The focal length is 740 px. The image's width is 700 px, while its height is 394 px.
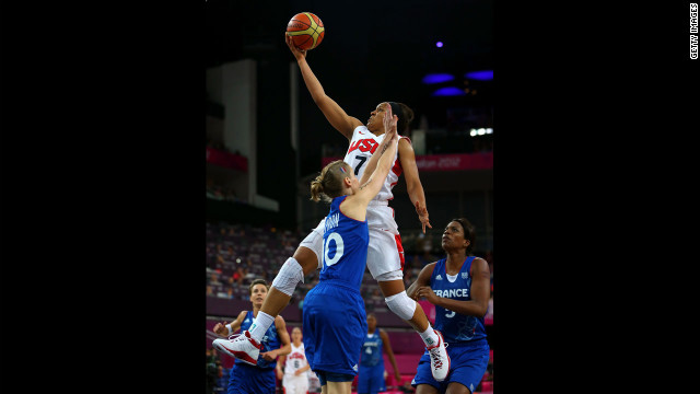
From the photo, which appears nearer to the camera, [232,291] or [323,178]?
[323,178]

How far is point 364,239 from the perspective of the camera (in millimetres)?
5277

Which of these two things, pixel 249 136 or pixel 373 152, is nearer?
pixel 373 152

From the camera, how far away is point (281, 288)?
596 centimetres

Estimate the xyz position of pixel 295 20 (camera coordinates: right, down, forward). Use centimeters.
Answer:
(-48, -156, 652)

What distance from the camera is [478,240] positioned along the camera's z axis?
1179 inches

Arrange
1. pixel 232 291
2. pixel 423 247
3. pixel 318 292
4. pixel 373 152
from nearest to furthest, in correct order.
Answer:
pixel 318 292 → pixel 373 152 → pixel 232 291 → pixel 423 247

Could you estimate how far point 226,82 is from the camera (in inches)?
1304

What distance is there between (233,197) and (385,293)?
2634 centimetres

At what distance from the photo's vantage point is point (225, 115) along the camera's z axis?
33062 millimetres

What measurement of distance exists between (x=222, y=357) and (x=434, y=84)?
1799cm

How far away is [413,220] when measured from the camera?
3228 centimetres

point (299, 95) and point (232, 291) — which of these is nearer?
point (232, 291)

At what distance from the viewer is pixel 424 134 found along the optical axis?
30469mm

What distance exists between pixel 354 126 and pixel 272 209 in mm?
26460

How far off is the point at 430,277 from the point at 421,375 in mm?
917

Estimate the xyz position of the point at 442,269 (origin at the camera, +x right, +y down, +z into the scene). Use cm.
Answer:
(83, 65, 661)

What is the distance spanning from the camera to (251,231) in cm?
3023

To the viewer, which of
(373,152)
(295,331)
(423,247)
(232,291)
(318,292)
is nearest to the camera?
(318,292)

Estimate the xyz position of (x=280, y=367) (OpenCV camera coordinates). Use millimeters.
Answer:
(-1388, 3400, 14734)

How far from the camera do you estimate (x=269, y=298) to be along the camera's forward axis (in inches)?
237

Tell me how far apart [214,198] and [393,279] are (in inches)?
940

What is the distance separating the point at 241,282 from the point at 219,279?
2.40ft
